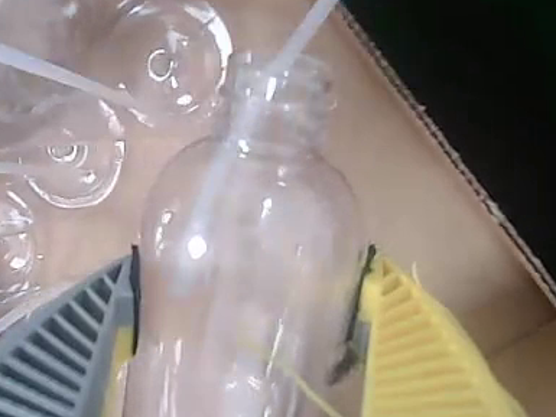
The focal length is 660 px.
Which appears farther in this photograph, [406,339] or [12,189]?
[12,189]

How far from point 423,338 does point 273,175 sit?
0.122ft

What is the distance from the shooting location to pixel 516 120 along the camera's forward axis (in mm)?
176

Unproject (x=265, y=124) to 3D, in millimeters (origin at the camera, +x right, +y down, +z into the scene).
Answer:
(-2, -15, 118)

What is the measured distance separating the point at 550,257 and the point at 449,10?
7.0 cm

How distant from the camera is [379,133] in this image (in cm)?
19.4

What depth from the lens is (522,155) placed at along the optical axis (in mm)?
178

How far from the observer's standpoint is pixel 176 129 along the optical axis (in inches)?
8.25

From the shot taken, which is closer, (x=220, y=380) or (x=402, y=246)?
(x=220, y=380)

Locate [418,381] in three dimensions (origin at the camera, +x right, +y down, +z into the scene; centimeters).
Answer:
(2.0, 2.5, 9.8)

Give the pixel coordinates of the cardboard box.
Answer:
(439, 176)

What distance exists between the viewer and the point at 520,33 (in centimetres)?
17.3

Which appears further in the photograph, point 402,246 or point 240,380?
point 402,246

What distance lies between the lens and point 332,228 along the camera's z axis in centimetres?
12.1

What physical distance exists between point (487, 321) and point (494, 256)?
19 millimetres

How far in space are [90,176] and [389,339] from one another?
0.137m

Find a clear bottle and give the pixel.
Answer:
[223,207]

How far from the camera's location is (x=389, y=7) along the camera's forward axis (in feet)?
0.602

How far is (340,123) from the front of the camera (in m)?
0.197
